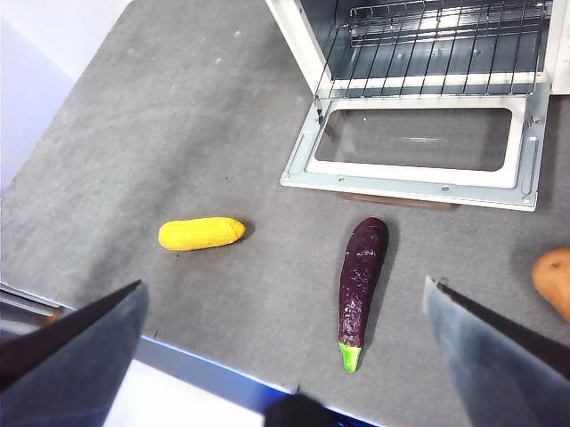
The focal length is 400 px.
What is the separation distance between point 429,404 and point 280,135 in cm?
41.1

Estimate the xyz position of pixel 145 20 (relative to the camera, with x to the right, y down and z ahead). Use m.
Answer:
(-0.346, -0.456, 0.954)

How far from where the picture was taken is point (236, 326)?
504mm

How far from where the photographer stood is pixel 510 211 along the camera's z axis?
0.440 m

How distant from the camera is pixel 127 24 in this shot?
0.980 m

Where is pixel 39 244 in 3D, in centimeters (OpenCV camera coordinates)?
(-45.4, 5.8, 72.6)

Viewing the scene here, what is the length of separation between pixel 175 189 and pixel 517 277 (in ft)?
1.635

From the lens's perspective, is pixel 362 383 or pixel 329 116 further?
pixel 329 116

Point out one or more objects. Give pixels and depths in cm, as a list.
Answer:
- untouched eggplant [361,277]: 43.7 cm
- table [179,116]: 73.8 cm

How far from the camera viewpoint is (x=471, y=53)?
1.640 ft

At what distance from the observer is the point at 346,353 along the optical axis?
420 millimetres

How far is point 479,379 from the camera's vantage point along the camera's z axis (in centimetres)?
10.4

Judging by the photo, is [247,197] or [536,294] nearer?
[536,294]

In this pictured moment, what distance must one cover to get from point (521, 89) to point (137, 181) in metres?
0.591

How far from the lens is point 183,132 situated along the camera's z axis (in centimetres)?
71.4

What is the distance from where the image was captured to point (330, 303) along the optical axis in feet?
1.545

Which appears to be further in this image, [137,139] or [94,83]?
[94,83]

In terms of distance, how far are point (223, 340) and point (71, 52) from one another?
50.85 inches
